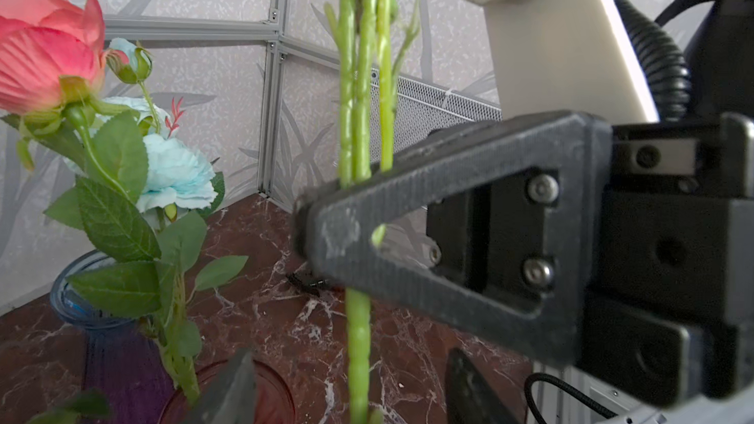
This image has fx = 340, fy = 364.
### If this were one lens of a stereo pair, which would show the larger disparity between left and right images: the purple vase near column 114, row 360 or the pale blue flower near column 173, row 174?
The pale blue flower

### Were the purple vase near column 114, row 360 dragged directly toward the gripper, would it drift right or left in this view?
Right

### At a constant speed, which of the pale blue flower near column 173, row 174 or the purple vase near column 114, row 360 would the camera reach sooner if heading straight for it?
The pale blue flower

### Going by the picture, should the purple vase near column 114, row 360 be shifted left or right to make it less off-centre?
Right

